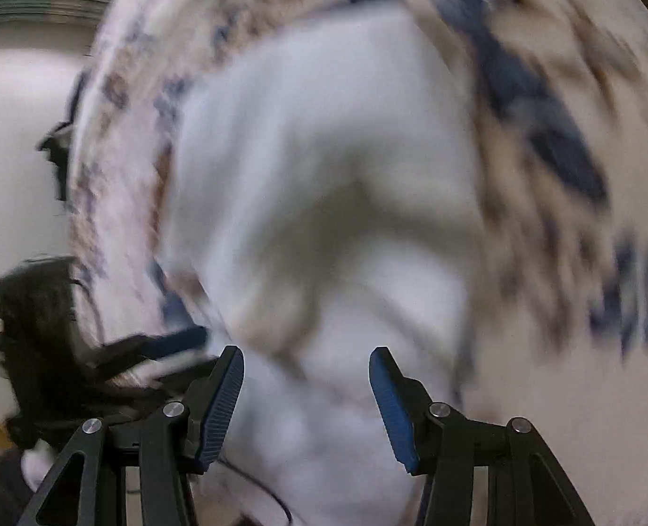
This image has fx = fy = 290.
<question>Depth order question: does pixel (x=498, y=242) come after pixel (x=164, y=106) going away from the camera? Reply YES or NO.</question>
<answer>NO</answer>
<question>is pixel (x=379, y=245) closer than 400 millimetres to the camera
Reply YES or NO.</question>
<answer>YES</answer>
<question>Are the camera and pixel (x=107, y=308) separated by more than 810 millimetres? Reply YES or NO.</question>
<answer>NO</answer>
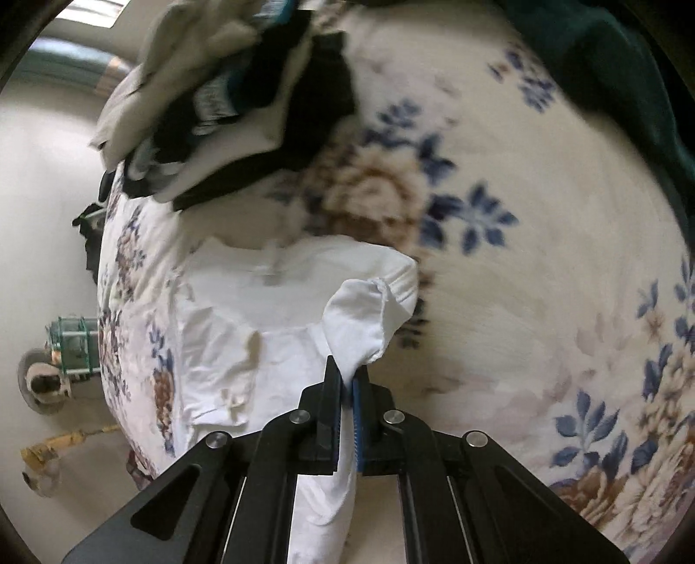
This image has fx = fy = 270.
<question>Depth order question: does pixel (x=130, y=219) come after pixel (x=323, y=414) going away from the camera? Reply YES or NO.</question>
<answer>YES</answer>
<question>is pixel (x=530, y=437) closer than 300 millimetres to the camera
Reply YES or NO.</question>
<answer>YES</answer>
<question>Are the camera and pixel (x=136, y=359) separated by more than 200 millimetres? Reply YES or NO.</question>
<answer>YES</answer>
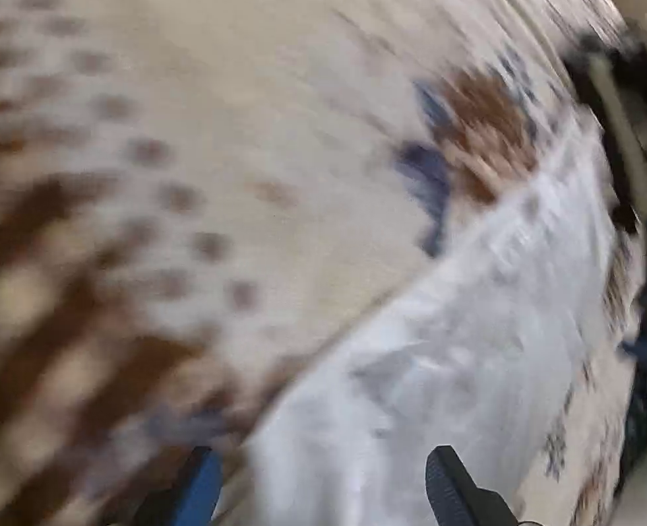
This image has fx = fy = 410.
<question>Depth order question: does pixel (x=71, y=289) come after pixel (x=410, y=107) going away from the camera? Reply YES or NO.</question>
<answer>NO</answer>
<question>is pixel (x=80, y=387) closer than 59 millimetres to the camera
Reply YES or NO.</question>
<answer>NO</answer>
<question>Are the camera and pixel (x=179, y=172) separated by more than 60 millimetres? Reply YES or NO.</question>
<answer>YES</answer>
